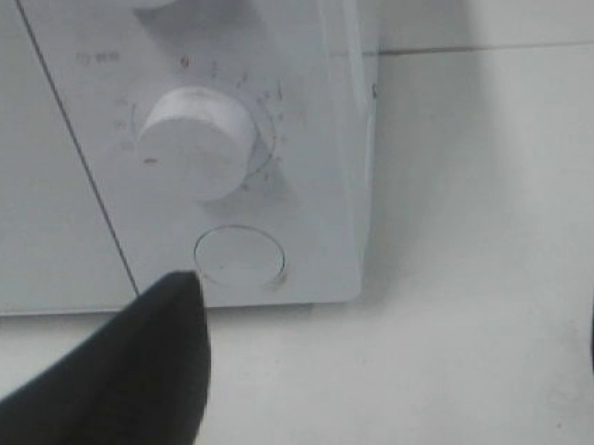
- Do we move right or left to line up with the round knob at [197, 135]?
= left
- Do we move right or left to line up with the microwave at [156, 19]?
= left
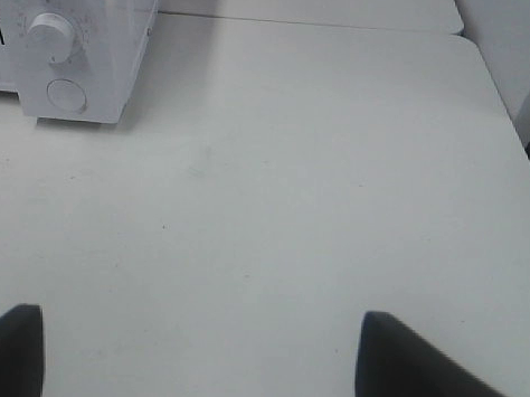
- Do we move right or left to line up with the round knob at [51, 32]?
= left
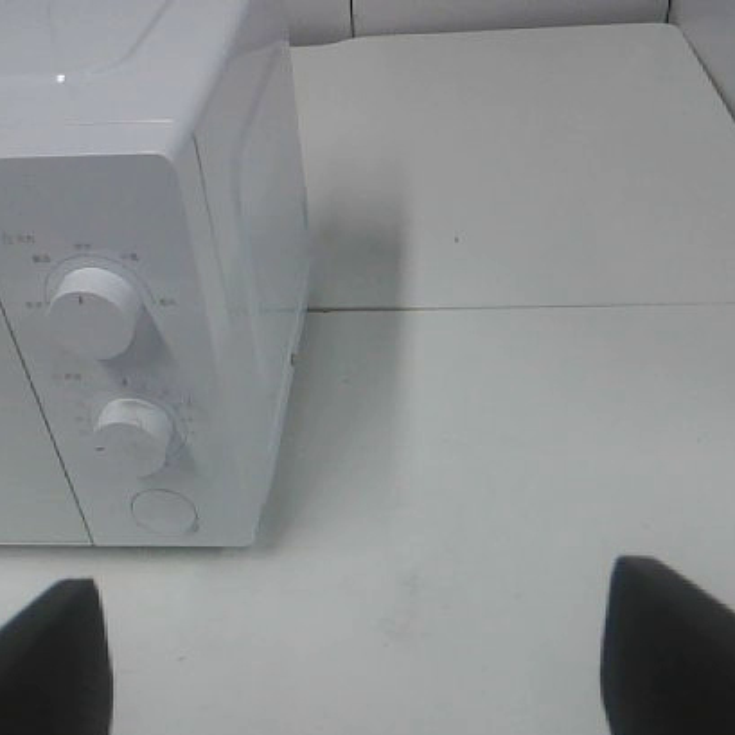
- Do we move right or left to line up with the microwave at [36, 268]?
= left
